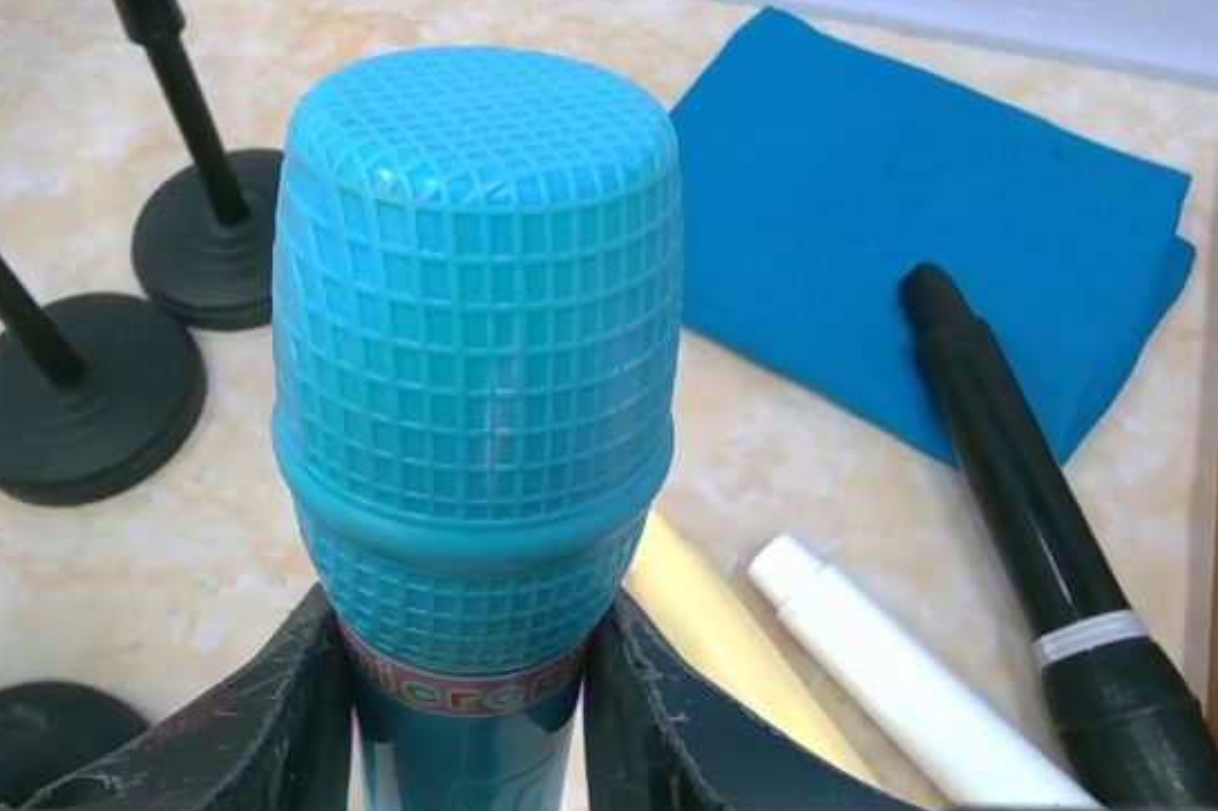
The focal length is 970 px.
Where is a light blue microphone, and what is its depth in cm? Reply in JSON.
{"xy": [481, 188], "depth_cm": 7.8}
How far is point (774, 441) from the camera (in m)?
0.42
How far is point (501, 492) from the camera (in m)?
0.09
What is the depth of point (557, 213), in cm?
7.9
